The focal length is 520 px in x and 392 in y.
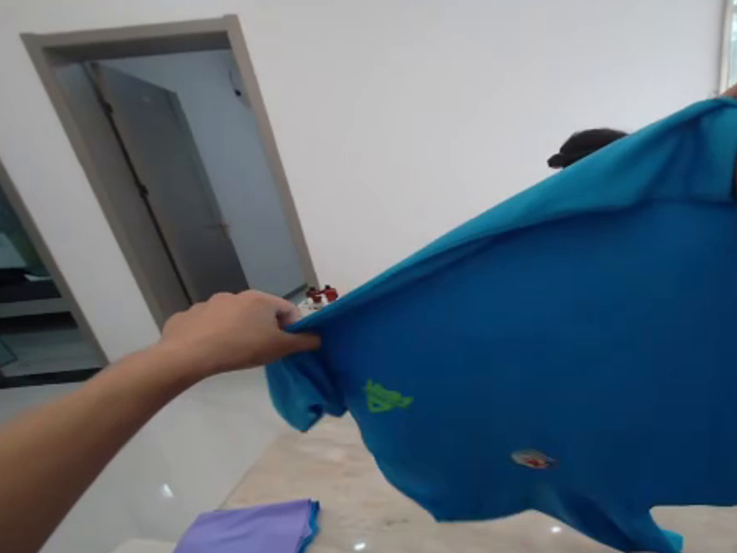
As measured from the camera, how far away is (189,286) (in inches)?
142.15

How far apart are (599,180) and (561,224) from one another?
4.5cm

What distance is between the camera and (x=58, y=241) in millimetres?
3257

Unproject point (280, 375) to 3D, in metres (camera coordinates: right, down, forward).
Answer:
(-0.079, 0.121, 0.490)

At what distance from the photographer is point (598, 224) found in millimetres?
339

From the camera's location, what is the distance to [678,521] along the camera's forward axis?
63.0 cm

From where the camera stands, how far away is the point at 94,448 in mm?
303

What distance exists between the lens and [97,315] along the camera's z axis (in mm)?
3579

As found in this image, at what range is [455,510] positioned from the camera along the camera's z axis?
57.5 centimetres

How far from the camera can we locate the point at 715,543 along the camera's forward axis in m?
0.570

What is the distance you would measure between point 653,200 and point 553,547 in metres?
0.658

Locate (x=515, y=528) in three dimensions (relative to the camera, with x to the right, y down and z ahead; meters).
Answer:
(0.214, 0.504, 0.689)

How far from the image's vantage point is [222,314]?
41.7cm

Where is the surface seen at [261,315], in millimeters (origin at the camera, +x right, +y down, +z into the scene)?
(-81, 42, 434)
